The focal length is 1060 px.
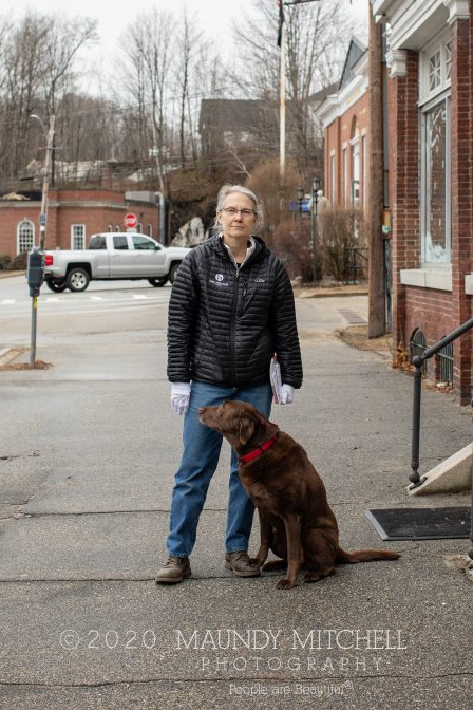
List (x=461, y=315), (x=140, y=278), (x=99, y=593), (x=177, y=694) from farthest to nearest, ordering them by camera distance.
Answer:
(x=140, y=278) > (x=461, y=315) > (x=99, y=593) > (x=177, y=694)

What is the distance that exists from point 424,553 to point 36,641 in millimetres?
2254

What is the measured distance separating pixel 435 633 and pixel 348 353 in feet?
39.8

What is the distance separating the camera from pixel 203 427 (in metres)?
5.41

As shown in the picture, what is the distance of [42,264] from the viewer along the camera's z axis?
14462mm

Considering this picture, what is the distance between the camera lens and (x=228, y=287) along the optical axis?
17.4 ft

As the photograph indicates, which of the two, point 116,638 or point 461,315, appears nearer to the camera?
point 116,638

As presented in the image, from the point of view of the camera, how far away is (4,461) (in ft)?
28.6

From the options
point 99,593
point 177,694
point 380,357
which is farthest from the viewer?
point 380,357

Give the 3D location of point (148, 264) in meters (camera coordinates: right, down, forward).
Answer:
(-3.27, -3.35, 39.12)

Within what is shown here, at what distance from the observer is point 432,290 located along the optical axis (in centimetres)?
1258

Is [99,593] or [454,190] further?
[454,190]

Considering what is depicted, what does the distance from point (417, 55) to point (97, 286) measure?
28.3m

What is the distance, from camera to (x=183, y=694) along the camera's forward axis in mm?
3953

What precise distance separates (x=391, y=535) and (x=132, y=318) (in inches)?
754

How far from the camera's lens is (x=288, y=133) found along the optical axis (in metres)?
68.9

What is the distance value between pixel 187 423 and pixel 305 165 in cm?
6362

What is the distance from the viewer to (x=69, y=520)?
6.77 meters

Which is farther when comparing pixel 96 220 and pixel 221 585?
pixel 96 220

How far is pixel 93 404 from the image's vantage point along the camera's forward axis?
39.2ft

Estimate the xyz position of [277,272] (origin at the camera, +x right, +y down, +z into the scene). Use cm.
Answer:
(21, -42, 539)

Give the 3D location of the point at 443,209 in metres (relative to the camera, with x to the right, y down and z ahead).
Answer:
(2.52, -1.77, 12.85)

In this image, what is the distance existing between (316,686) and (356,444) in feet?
16.8
